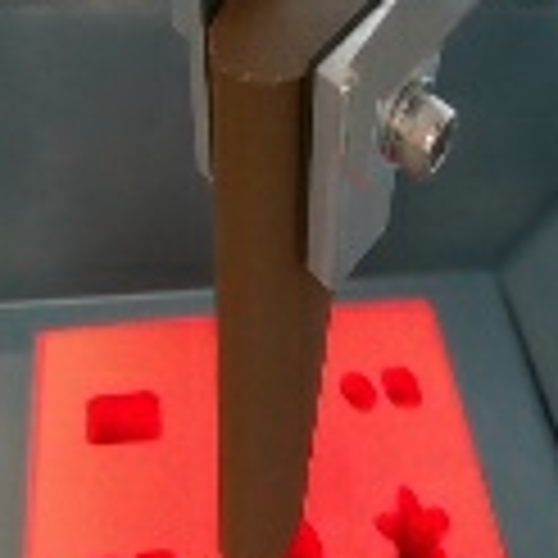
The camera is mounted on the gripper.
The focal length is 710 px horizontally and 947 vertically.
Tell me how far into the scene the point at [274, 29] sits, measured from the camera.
12.7 centimeters
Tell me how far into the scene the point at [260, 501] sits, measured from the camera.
19.9 centimeters
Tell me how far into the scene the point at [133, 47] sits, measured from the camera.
41.8 centimeters
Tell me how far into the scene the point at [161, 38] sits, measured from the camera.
42.0 centimeters
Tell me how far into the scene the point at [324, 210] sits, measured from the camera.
13.1 centimeters
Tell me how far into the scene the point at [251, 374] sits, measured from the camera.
16.6 centimeters
